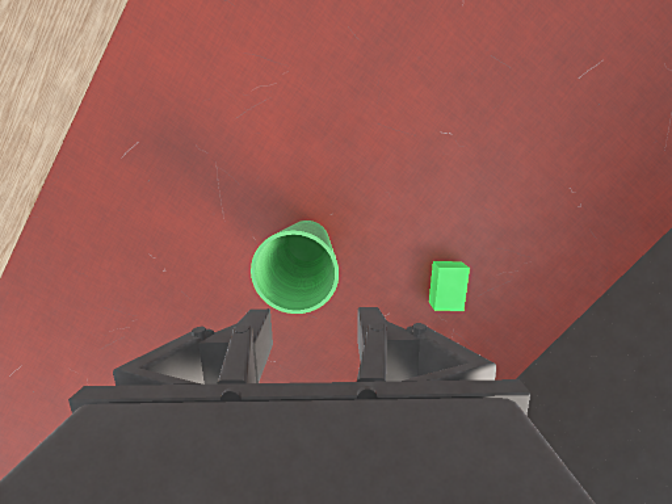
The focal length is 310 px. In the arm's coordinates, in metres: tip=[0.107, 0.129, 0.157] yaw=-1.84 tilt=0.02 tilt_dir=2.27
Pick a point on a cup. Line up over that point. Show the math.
Cup: pixel (295, 268)
Spot straight below the gripper: (326, 244)
Error right in the picture ≈ -0.033 m
Error up in the picture ≈ -0.033 m
Picture right, in the arm's axes = (cos(yaw), sin(yaw)) = (cos(-1.84), sin(-1.84)) = (-0.266, -0.964)
Picture up, in the arm's axes = (-sin(yaw), cos(yaw)) = (0.964, -0.266)
Move = error right × picture right + error up × picture up = -0.033 × (-0.266, -0.964) + (-0.033) × (0.964, -0.266) = (-0.023, 0.041) m
New position = tip + move = (0.107, 0.129) + (-0.023, 0.041) = (0.084, 0.170) m
Distance to move = √((-0.023)² + 0.041²) = 0.047 m
Lined up to begin with (within 0.02 m)? 0.047 ≥ 0.02, so no
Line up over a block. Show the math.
Block: pixel (448, 285)
Spot straight below the gripper: (326, 244)
Error right in the picture ≈ 0.126 m
Error up in the picture ≈ -0.057 m
Picture right, in the arm's axes = (cos(yaw), sin(yaw)) = (cos(-1.84), sin(-1.84)) = (-0.266, -0.964)
Picture up, in the arm's axes = (-sin(yaw), cos(yaw)) = (0.964, -0.266)
Move = error right × picture right + error up × picture up = 0.126 × (-0.266, -0.964) + (-0.057) × (0.964, -0.266) = (-0.088, -0.106) m
New position = tip + move = (0.107, 0.129) + (-0.088, -0.106) = (0.019, 0.023) m
Distance to move = √((-0.088)² + (-0.106)²) = 0.138 m
Lined up to begin with (within 0.02 m)? 0.138 ≥ 0.02, so no
